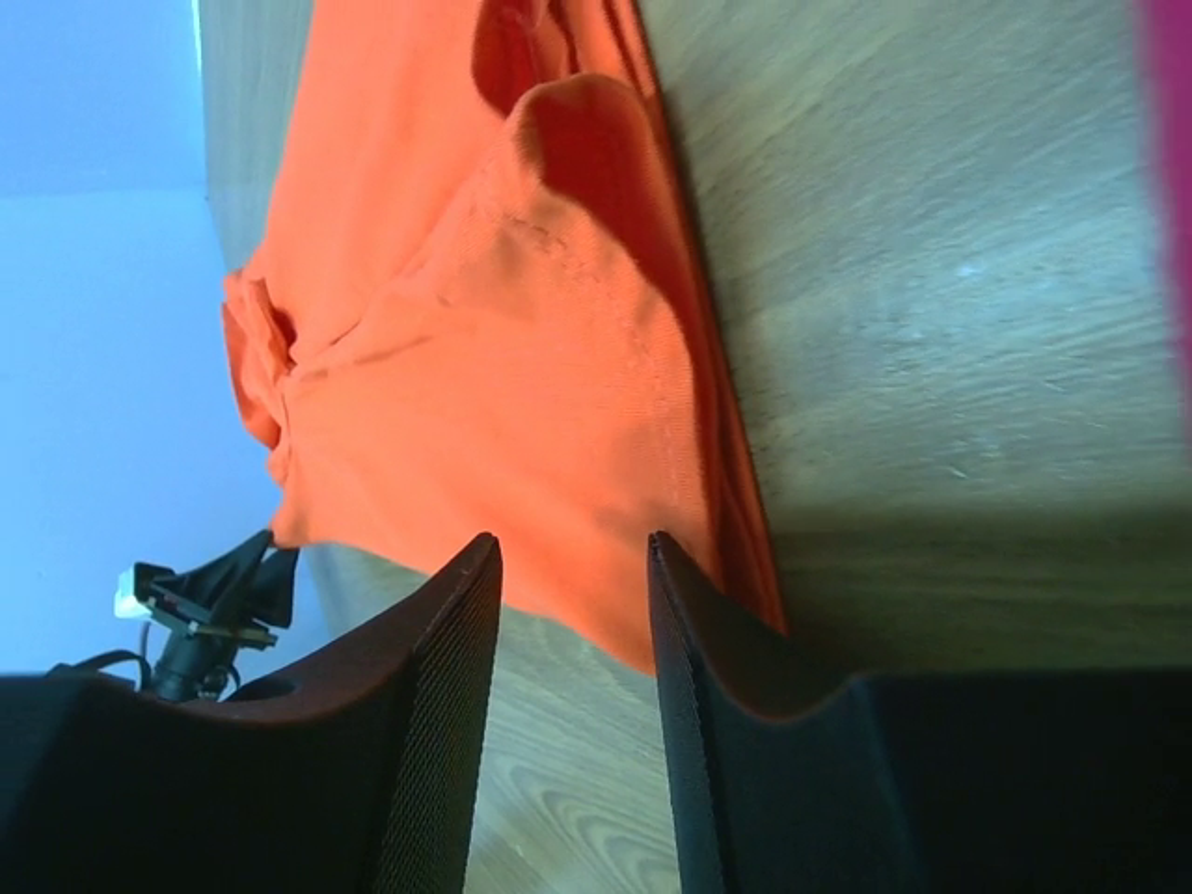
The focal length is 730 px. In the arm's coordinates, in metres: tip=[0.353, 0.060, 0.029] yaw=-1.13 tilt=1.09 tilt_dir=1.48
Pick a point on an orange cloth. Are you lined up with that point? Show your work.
Orange cloth: pixel (470, 325)
Spot straight below the gripper: (625, 530)
Gap right in the picture: about -0.061 m
Gap up in the picture: about 0.033 m
Picture right, in the arm's axes = (cos(yaw), sin(yaw)) = (cos(-1.13), sin(-1.13)) = (0.427, -0.904)
Picture up, in the arm's axes = (-sin(yaw), cos(yaw)) = (0.904, 0.427)
Move = gap right * picture right + gap up * picture up = -0.061 * (0.427, -0.904) + 0.033 * (0.904, 0.427) = (0.004, 0.069) m
Goal = tip + move = (0.353, 0.060) + (0.004, 0.069) = (0.357, 0.129) m
Distance to move = sqrt(0.004^2 + 0.069^2) = 0.069 m
Lined up (within 0.02 m)? 0.069 >= 0.02, so no
